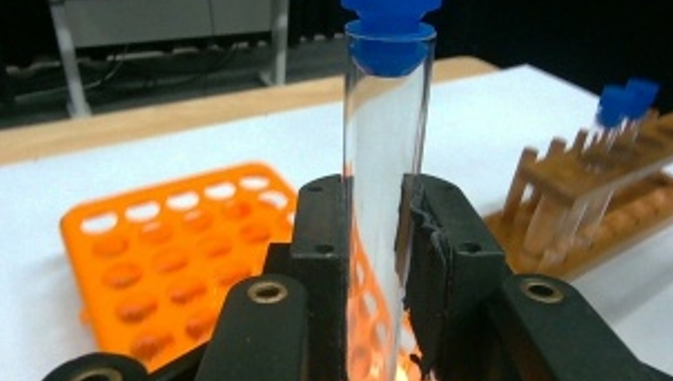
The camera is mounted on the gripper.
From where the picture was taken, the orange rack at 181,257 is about 239 millimetres away.
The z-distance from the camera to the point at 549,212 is 275 millimetres.
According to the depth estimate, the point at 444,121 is 502 millimetres from the camera.
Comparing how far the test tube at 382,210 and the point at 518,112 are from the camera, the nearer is the test tube at 382,210.
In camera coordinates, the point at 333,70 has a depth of 2293 millimetres.
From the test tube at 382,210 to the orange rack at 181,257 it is 185 millimetres.
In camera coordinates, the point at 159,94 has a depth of 1893 millimetres.
